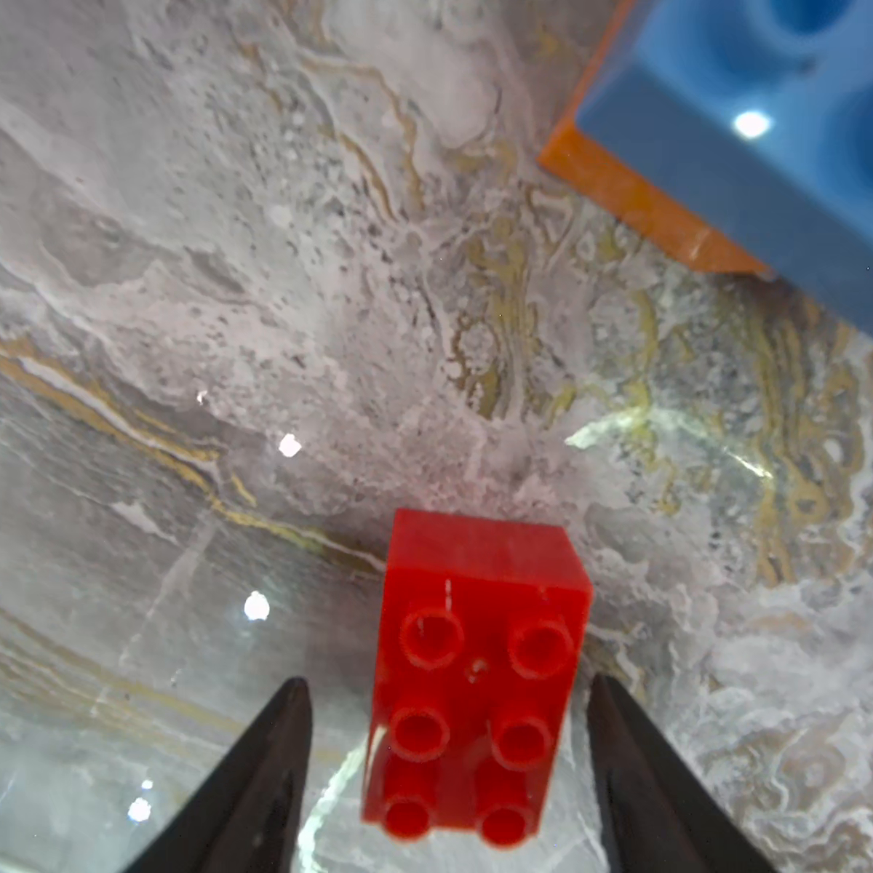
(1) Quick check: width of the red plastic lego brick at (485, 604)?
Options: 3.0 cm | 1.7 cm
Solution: 3.0 cm
